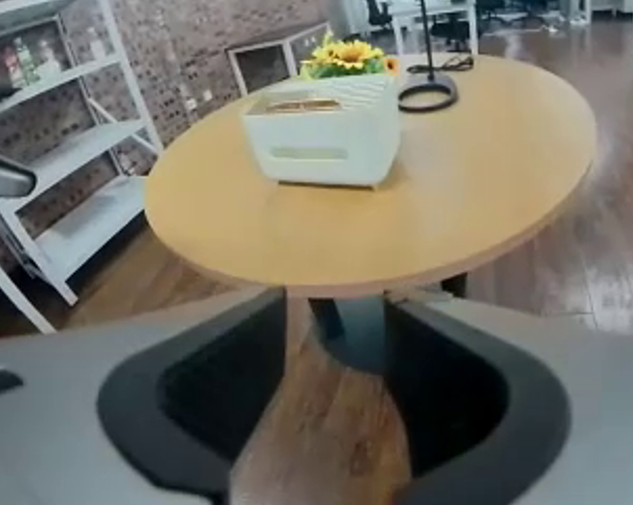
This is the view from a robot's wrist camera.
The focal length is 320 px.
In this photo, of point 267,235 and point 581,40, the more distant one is point 581,40.
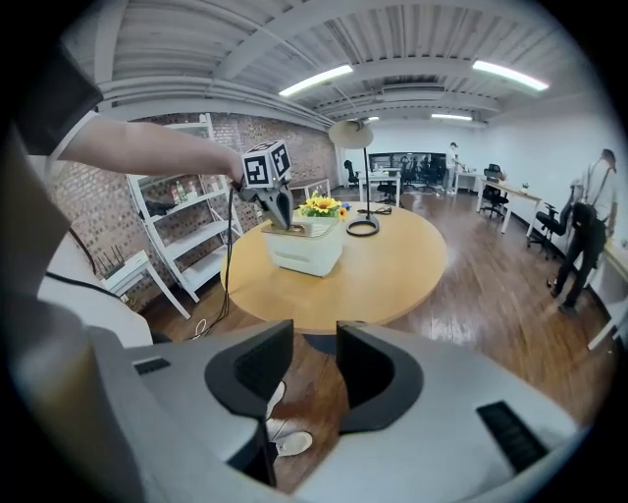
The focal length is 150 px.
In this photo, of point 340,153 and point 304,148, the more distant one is point 340,153.
